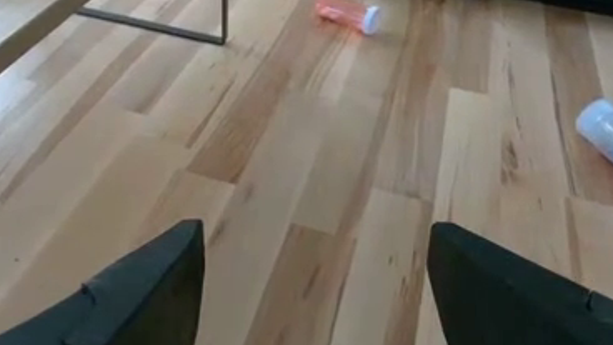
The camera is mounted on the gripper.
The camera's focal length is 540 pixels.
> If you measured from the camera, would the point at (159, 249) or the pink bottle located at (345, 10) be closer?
Closer: the point at (159, 249)
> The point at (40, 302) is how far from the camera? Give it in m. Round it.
It's roughly 0.29 metres from the lens.
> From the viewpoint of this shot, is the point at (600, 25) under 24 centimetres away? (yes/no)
no
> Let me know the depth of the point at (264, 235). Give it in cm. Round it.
It's about 34 centimetres away.
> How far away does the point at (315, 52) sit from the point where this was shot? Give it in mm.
Roughly 490 millimetres.
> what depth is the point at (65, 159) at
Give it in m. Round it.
That's 0.37 metres.
